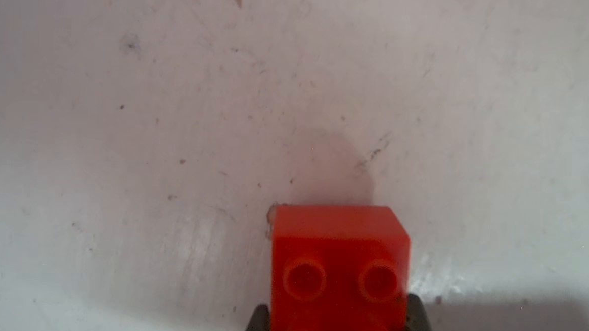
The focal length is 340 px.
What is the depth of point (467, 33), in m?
0.09
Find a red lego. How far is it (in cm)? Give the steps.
Pixel: (339, 269)
Opposite edges: (270, 323), (403, 326)
Span in the image = √((403 − 270)² + (326 − 323)²) = 133 px
Actual span ≈ 3.0 cm
Distance = focal length × actual span / span in the image = 340 × 3.0 / 133 = 7.7 cm
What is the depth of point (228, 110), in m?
0.10
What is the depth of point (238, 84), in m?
0.10
